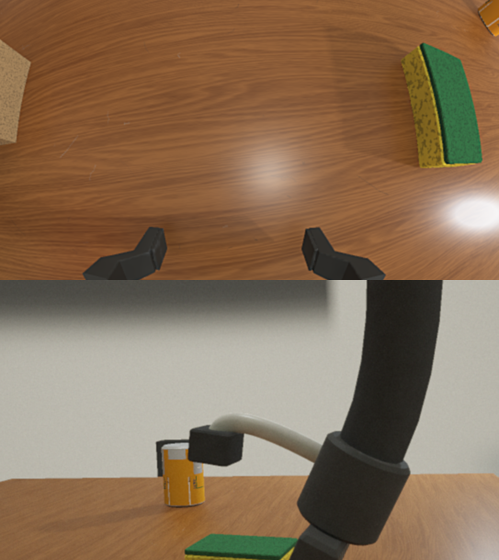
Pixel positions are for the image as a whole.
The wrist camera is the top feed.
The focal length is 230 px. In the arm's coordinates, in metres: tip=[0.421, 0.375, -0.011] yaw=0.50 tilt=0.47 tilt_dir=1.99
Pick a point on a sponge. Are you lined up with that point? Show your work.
Sponge: at (441, 108)
Spot straight below the gripper: (233, 237)
Error right in the picture ~ 0.166 m
Error up in the picture ~ 0.089 m
Picture right, in the arm's axes = (cos(yaw), sin(yaw)) = (cos(0.50), sin(0.50)) = (0.878, 0.479)
Picture up, in the arm's axes = (-sin(yaw), cos(yaw)) = (-0.479, 0.878)
Move = error right * picture right + error up * picture up = 0.166 * (0.878, 0.479) + 0.089 * (-0.479, 0.878) = (0.103, 0.158) m
Goal = tip + move = (0.421, 0.375) + (0.103, 0.158) = (0.524, 0.533) m
Length of the move = sqrt(0.103**2 + 0.158**2) = 0.189 m
Lined up (within 0.02 m)? 0.189 >= 0.02, so no
